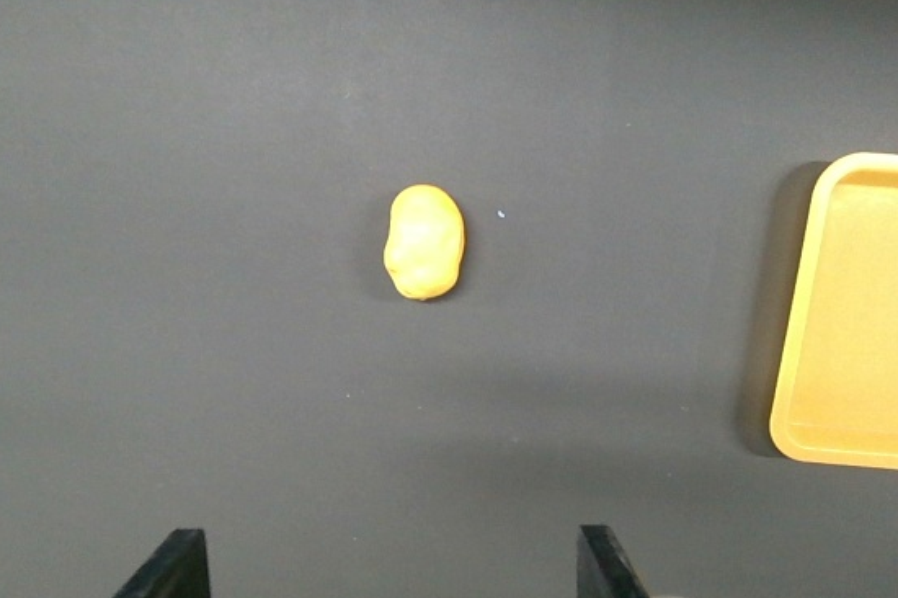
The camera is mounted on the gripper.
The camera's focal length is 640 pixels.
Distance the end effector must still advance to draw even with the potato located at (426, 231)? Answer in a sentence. Along the tool axis, the potato located at (426, 231) sits beyond the tool tip by 13.8 in.
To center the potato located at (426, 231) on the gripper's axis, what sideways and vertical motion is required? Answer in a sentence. It's 0.1 in right and 4.3 in up in the gripper's frame.
